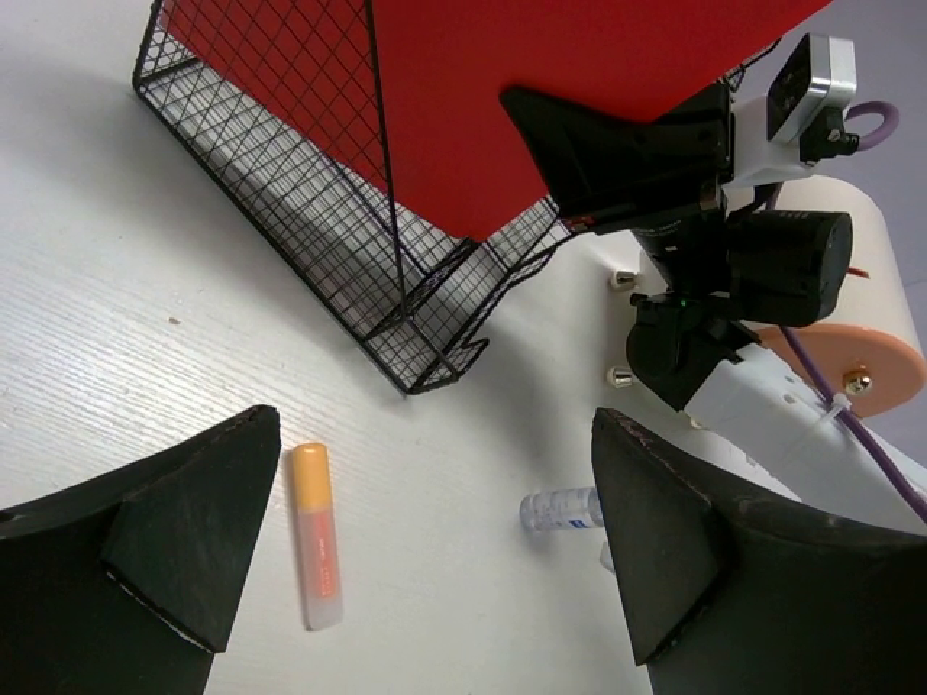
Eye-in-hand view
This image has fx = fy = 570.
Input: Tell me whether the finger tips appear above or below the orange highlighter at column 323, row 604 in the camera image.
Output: above
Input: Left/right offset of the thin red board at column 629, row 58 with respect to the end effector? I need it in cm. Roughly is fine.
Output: 9 centimetres right
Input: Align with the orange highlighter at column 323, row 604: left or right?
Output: left
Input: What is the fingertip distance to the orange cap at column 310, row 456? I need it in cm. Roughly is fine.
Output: 26 centimetres
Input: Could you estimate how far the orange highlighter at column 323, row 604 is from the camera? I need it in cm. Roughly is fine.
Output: 37 centimetres
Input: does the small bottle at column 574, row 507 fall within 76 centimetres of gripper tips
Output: yes
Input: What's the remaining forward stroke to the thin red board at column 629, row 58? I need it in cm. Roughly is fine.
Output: 20 centimetres
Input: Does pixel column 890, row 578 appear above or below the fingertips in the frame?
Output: below
